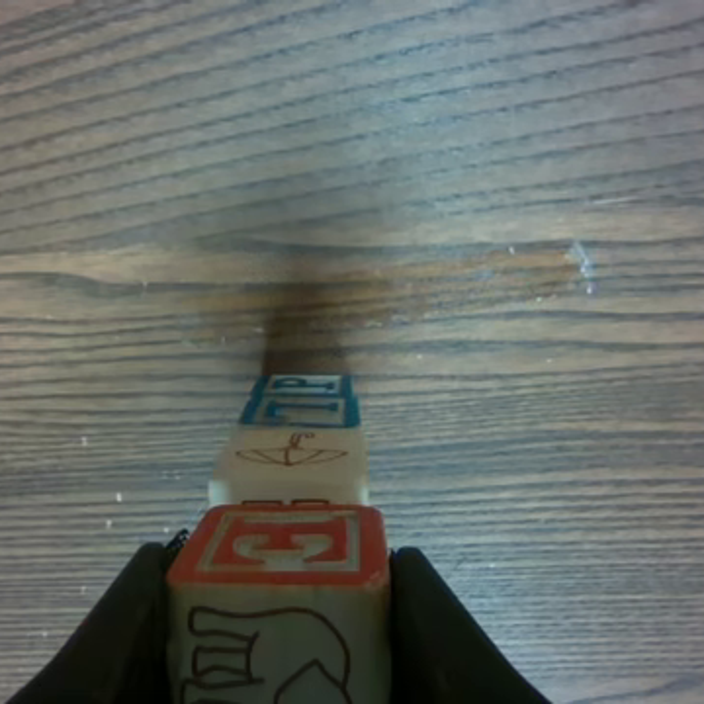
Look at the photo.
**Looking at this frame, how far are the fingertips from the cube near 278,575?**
0.016 meters

